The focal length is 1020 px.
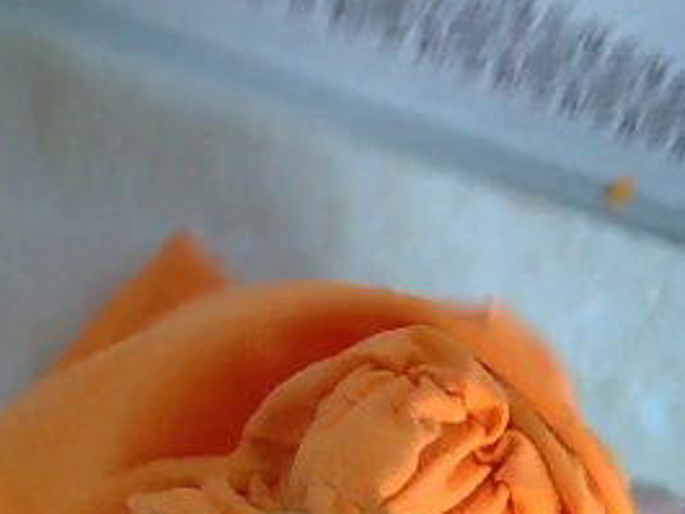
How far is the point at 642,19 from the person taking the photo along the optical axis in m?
0.52

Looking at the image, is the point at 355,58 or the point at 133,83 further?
the point at 355,58

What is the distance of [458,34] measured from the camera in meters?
0.52

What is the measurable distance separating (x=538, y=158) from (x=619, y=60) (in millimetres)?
107

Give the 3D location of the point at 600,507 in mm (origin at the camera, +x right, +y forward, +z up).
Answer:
(29, 116, -28)

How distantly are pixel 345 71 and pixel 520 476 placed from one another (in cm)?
44.1

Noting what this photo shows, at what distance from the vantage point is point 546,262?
0.61 meters

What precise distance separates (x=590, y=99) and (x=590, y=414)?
18.4 cm

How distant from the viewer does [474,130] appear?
608 mm

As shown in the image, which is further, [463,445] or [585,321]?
[585,321]

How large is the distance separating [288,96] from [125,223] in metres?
0.13

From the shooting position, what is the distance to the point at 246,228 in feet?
1.52

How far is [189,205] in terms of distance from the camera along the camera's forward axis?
1.456 feet

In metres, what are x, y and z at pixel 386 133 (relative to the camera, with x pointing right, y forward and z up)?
(0.024, 0.553, 0.068)

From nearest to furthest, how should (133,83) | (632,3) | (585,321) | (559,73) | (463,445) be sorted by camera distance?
(463,445) < (133,83) < (632,3) < (559,73) < (585,321)

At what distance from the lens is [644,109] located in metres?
0.62

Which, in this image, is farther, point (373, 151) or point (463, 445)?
point (373, 151)

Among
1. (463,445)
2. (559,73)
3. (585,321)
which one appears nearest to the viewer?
(463,445)

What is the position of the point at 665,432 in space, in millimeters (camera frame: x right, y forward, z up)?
(200, 636, -108)

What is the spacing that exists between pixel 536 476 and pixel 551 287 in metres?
0.50

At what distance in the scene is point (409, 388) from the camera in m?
0.11

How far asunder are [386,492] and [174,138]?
0.37m

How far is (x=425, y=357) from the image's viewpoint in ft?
0.39
